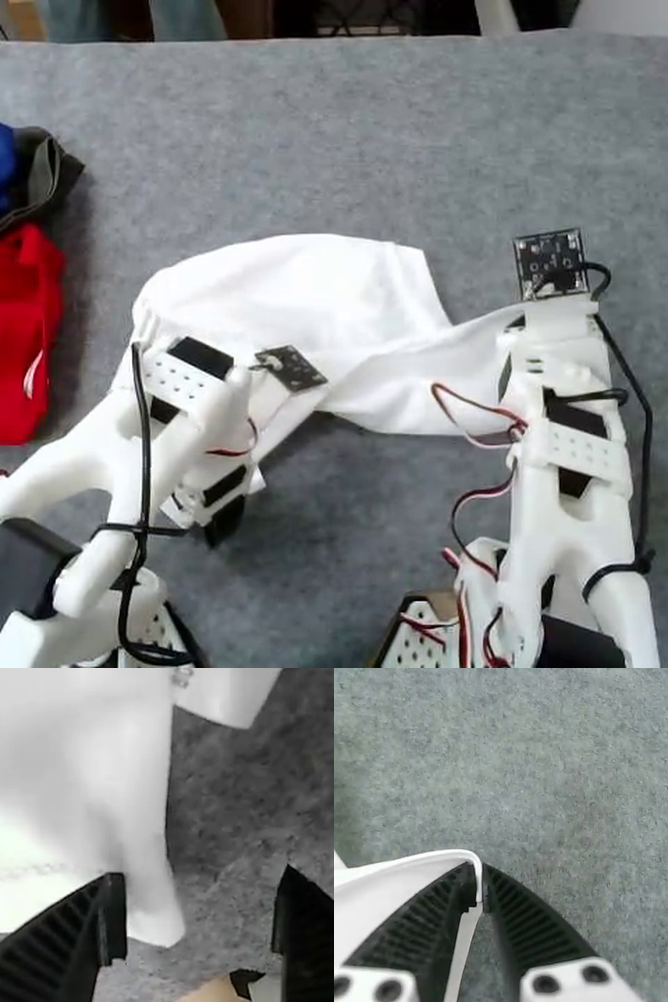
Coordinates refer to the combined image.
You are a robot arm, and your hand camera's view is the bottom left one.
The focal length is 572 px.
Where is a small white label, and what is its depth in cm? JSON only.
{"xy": [223, 680], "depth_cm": 10.6}
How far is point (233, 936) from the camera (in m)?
0.160
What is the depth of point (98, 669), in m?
0.103
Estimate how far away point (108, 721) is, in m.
0.110
